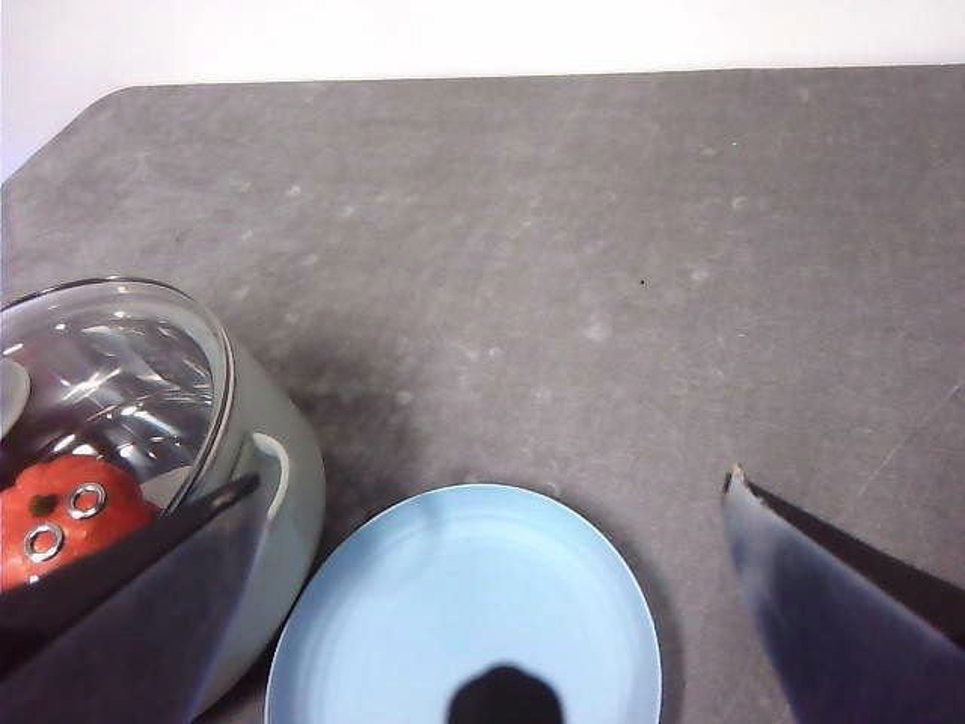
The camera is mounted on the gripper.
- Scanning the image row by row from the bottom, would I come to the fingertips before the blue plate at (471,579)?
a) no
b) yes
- a
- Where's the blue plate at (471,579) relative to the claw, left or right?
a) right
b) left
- b
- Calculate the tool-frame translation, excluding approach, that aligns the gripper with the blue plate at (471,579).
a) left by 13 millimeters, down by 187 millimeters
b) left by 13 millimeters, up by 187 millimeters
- a
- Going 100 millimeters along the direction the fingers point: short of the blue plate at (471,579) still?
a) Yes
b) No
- a
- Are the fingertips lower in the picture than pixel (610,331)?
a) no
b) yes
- b
